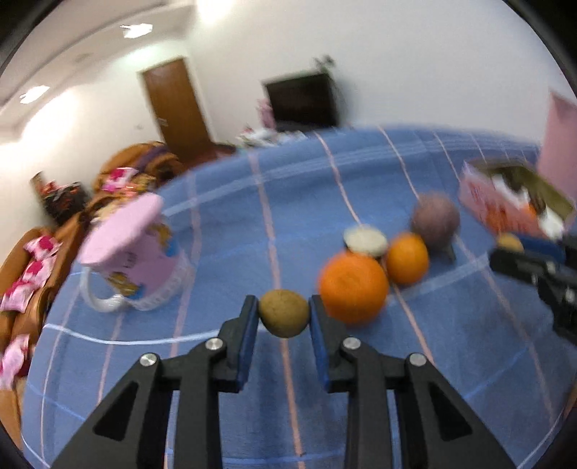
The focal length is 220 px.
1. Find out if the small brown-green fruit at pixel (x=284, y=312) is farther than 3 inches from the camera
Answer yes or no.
Yes
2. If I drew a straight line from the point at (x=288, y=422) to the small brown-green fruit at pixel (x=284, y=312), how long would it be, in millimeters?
Roughly 71 millimeters
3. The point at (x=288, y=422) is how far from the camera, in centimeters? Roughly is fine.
Roughly 10 centimeters
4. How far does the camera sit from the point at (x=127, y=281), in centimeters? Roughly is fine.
Roughly 16 centimeters
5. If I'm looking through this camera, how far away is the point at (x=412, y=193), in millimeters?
Roughly 231 millimeters
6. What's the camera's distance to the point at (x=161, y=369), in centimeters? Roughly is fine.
Roughly 6 centimeters
